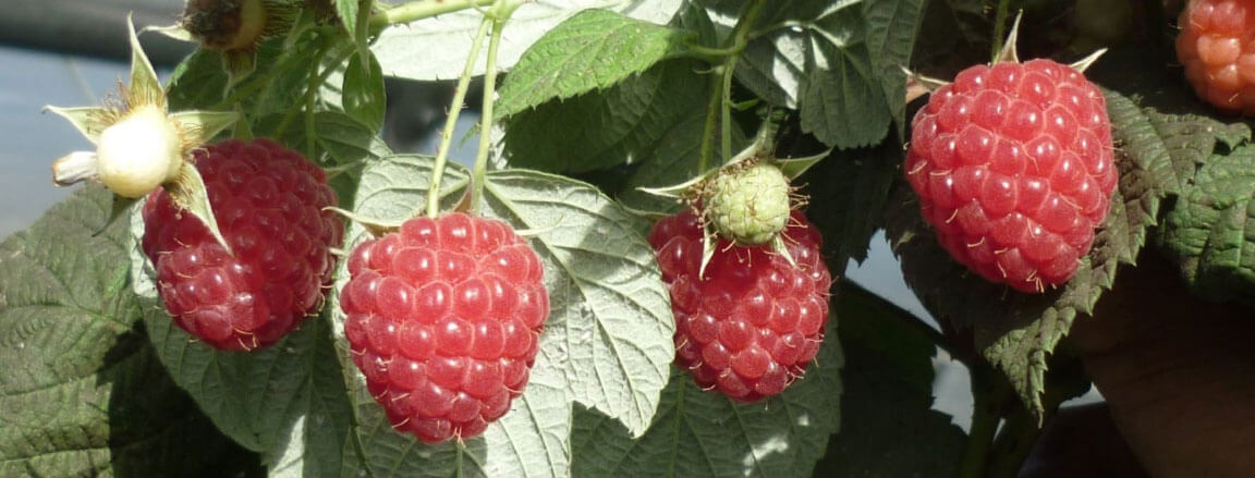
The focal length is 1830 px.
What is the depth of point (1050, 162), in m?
0.20
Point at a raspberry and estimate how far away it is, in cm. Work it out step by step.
Position in the image: (1014, 170)
Edge pixels: (1007, 64), (1024, 290)
Apparent size = √((1024 − 1007)² + (290 − 64)²) = 227 px
True size ≈ 2.5 cm
Distance = focal length × true size / apparent size = 1830 × 2.5 / 227 = 20.2 cm
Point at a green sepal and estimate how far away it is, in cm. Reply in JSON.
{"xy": [142, 74], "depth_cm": 19.7}
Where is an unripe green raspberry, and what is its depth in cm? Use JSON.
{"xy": [748, 204], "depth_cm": 20.6}
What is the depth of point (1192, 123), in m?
0.21
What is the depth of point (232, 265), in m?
0.20
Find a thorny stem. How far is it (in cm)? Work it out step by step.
Position in the image: (452, 123)
Edge pixels: (427, 213), (485, 17)
Apparent size = √((485 − 427)² + (213 − 17)²) = 204 px
True size ≈ 2.3 cm
Distance = focal length × true size / apparent size = 1830 × 2.3 / 204 = 20.6 cm
